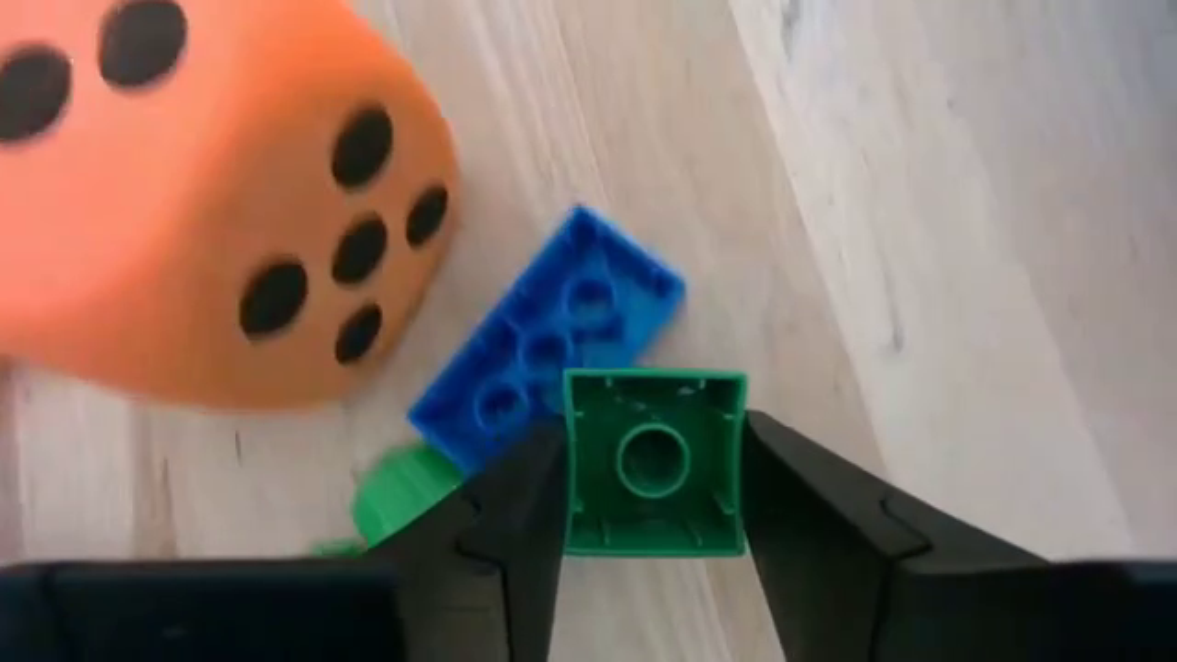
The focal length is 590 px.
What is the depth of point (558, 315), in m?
0.137
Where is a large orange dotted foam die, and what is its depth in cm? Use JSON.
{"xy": [230, 171], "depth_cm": 9.2}
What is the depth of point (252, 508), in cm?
16.2
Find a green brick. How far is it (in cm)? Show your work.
Position in the image: (655, 420)
Edge pixels: (655, 370), (655, 556)
Size in the image = 556 − 370 = 186 px
Physical size ≈ 3.1 cm
Distance = focal length × physical size / size in the image = 590 × 3.1 / 186 = 9.8 cm
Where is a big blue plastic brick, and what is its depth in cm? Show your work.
Position in the image: (591, 302)
Edge pixels: (458, 464), (637, 245)
Size in the image = √((637 − 458)² + (464 − 245)²) = 283 px
Physical size ≈ 6.4 cm
Distance = focal length × physical size / size in the image = 590 × 6.4 / 283 = 13.3 cm
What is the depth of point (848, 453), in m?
0.142
